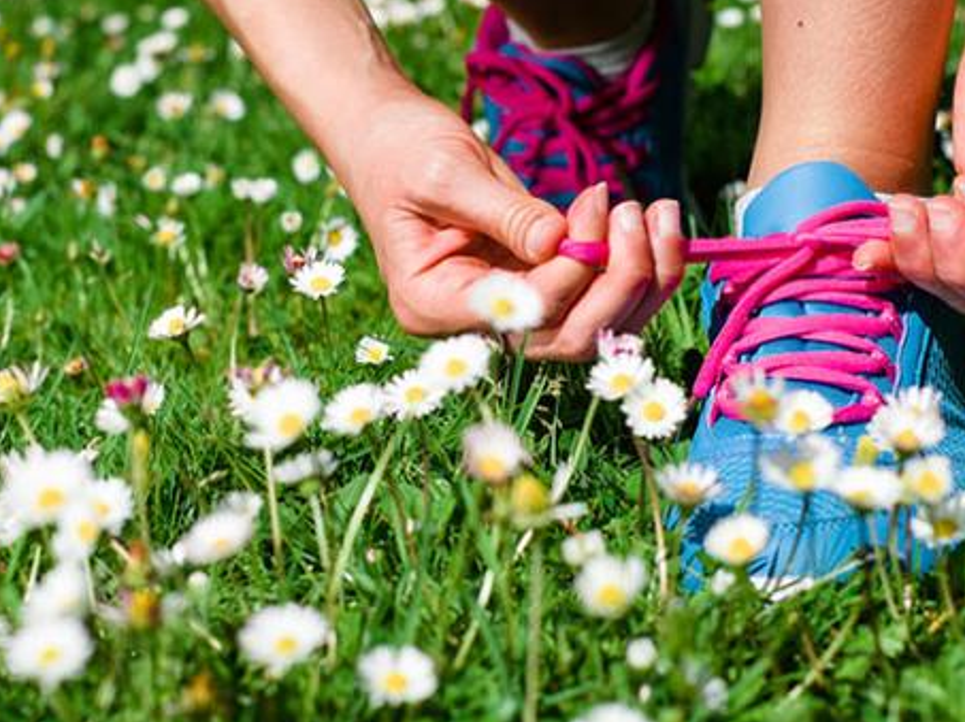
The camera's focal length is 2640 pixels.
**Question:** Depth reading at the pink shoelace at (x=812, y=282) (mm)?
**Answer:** 920 millimetres

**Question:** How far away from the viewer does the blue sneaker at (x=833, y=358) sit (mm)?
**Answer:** 906 millimetres

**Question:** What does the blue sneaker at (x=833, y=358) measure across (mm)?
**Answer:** 92 millimetres

